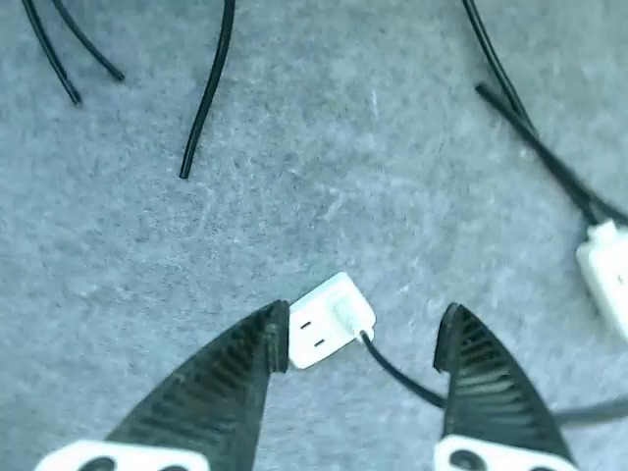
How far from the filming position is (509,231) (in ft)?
0.732

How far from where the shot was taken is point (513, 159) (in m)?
0.216

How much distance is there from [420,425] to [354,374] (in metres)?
0.050

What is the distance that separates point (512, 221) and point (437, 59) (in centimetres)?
8.7

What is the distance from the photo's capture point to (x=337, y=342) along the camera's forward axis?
22.5 centimetres

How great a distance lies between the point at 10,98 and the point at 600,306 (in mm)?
318

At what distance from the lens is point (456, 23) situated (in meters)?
0.205

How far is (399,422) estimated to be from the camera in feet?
0.831

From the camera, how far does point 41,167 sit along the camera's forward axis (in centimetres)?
23.4

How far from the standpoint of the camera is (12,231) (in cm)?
24.3

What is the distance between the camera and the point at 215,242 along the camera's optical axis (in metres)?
0.236

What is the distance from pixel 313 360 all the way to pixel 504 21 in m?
0.187

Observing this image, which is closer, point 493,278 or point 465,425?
point 465,425

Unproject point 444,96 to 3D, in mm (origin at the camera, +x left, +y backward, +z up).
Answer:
(-57, -212, 66)

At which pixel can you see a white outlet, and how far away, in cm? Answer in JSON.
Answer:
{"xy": [325, 329], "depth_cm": 22.3}

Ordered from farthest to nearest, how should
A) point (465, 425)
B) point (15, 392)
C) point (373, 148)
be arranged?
point (15, 392) → point (373, 148) → point (465, 425)

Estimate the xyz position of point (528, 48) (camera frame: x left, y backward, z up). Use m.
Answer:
(-0.094, -0.205, 0.086)

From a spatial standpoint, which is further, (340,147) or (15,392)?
(15,392)
